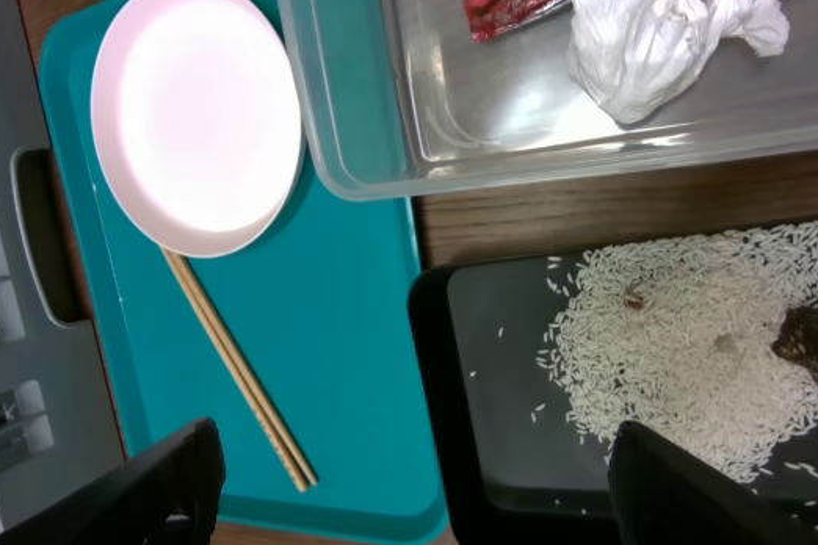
Estimate depth: the chopstick at pixel (290,456). A rough figure will do.
0.39 m.

In the wrist camera image, does the gripper need to move up or down to point straight at the white tissue at pixel (649,28)?
Up.

What's the planar correction from the current tool axis to the white round dish at pixel (196,130)? A rough figure will do.
Left: 0.16 m and up: 0.00 m.

how far is the hand from the grey dish crate at pixel (16,417) at the finger tips
A rough figure will do.
0.45 m.

If you want to line up with the chopstick at pixel (290,456), is it a left or a right move?
Left.

In the camera on the hand, the chopstick at pixel (290,456) is how much up or down from the gripper center line? A rough figure will do.
Down: 0.23 m.

What's the approach distance from the fingertips to the white tissue at pixel (649,28)? A rough figure will do.
0.16 m.

